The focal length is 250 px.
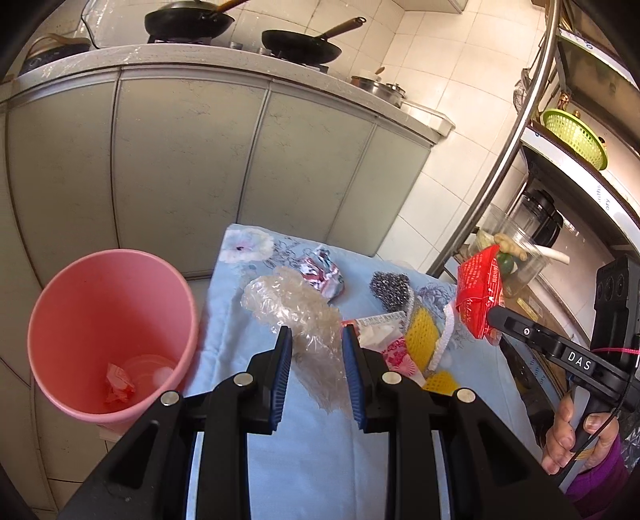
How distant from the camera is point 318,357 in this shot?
125 millimetres

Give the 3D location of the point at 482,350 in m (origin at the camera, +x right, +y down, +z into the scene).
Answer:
(0.305, 0.147, 0.370)

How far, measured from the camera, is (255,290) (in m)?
0.146

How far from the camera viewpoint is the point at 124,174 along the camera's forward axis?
1.490 ft

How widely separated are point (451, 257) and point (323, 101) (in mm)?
564

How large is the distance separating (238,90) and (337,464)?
2.394 feet

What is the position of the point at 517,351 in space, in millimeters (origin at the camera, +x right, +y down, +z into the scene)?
(472, 189, 421)

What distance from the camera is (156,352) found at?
361 mm

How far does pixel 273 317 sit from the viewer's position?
5.38 inches

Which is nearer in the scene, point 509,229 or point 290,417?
point 290,417

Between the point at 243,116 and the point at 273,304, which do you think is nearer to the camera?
the point at 273,304

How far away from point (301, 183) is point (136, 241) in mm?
569

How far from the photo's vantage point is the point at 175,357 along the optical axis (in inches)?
14.08

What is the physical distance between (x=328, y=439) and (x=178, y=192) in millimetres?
677

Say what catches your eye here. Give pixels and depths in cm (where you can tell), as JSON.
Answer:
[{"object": "wrapper", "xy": [118, 386]}, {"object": "bin", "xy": [112, 332], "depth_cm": 28.7}, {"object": "scourer", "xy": [390, 290], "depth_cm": 35.4}]

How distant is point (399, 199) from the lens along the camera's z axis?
3.588 ft

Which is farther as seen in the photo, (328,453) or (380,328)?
(380,328)

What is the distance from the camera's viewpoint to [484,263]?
0.628ft
